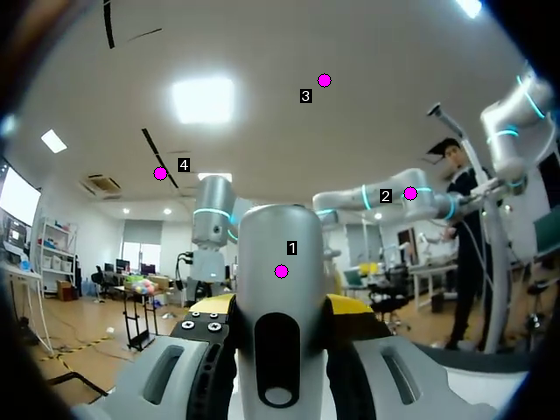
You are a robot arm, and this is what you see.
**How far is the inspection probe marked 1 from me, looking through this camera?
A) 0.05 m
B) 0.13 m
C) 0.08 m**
C) 0.08 m

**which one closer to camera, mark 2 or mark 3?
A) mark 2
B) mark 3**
A) mark 2

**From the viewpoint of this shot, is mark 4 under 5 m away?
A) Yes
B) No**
A) Yes

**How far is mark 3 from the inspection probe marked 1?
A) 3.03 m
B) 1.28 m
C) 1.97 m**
C) 1.97 m

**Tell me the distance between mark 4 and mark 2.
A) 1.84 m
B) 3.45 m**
B) 3.45 m

